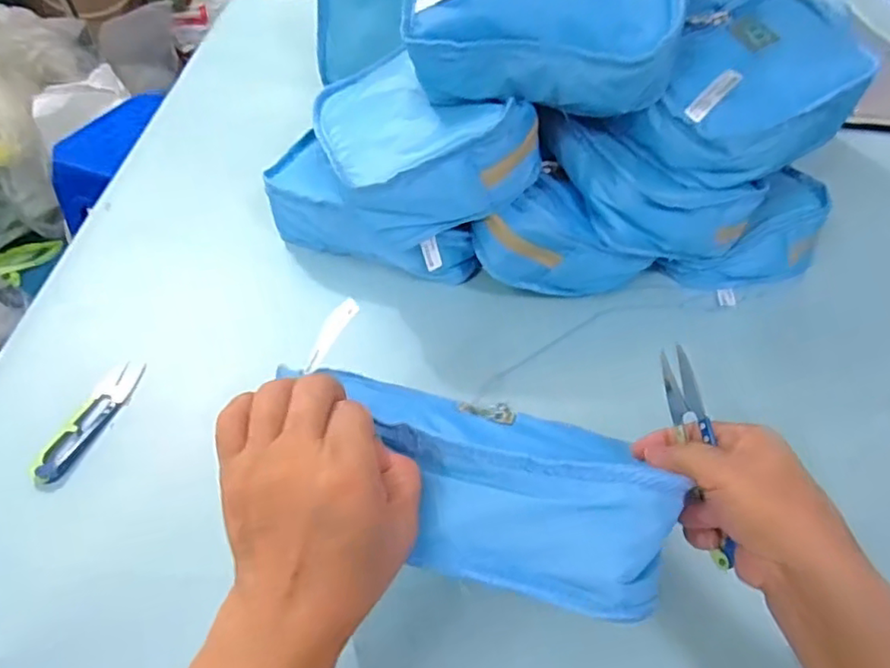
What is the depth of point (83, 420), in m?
0.468
